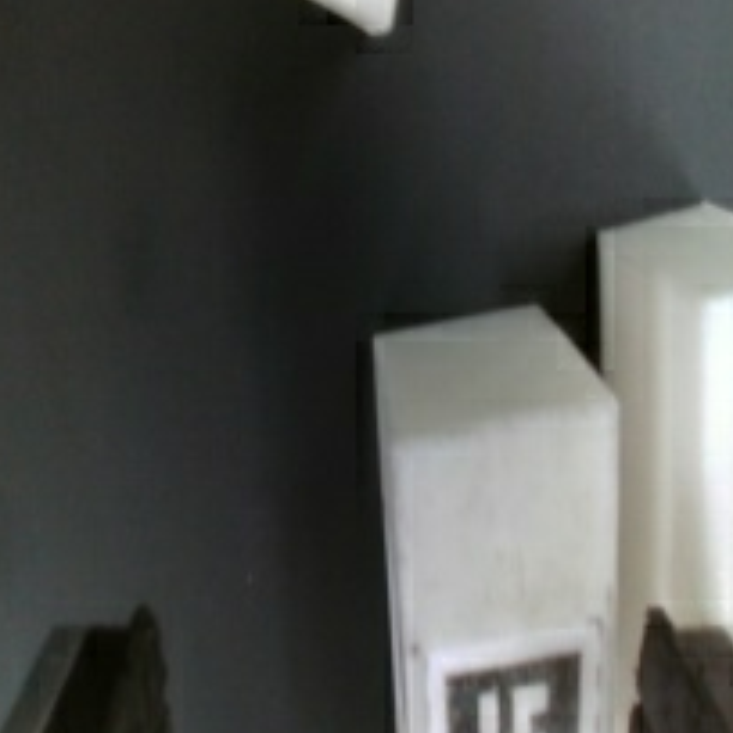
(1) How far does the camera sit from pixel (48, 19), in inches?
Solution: It's 3.6in away.
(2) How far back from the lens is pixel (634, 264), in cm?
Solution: 9.3cm or so.
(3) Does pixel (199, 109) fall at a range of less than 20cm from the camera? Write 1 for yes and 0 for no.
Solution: 1
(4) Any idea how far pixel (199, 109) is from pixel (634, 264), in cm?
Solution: They're about 7.3cm apart.
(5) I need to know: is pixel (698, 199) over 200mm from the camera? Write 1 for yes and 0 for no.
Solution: 0
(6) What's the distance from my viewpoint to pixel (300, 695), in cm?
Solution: Depth: 11.5cm.
